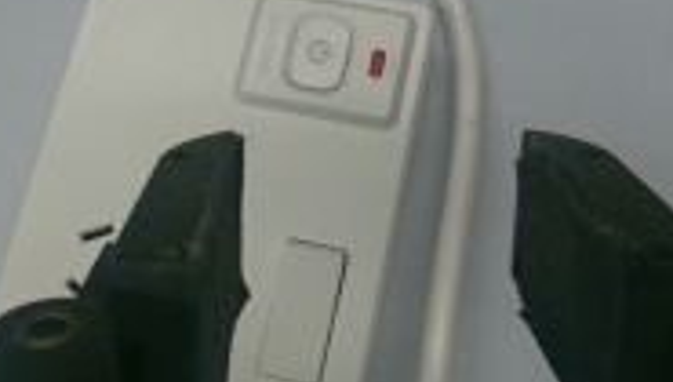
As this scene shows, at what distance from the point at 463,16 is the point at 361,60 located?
38mm

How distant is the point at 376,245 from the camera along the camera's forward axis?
6.82 inches

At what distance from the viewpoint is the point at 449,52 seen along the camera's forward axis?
0.207 metres

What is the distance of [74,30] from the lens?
0.216 meters

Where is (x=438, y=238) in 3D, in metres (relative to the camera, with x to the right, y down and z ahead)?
(0.024, 0.011, 0.188)

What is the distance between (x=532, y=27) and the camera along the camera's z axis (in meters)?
0.209

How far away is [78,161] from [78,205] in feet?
0.034

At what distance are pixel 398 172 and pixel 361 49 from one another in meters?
0.030

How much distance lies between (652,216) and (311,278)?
98 millimetres

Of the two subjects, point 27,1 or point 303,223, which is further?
point 27,1

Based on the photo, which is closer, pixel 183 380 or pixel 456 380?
pixel 183 380

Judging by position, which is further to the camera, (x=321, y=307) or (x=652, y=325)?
(x=321, y=307)

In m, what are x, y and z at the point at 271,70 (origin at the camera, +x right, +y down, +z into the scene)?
(-0.015, -0.028, 0.182)

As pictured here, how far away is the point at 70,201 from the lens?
0.590 ft

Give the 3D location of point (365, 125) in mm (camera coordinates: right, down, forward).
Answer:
(6, -15, 179)

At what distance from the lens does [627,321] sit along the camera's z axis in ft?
0.251

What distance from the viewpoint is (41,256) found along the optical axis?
0.177 meters

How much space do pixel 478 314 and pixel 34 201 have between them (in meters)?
0.108

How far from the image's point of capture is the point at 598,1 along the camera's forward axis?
20.9 cm

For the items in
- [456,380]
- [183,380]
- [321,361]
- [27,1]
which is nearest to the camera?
[183,380]

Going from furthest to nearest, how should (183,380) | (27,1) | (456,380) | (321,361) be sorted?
(27,1) > (456,380) > (321,361) > (183,380)

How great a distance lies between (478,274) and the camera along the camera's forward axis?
0.643ft
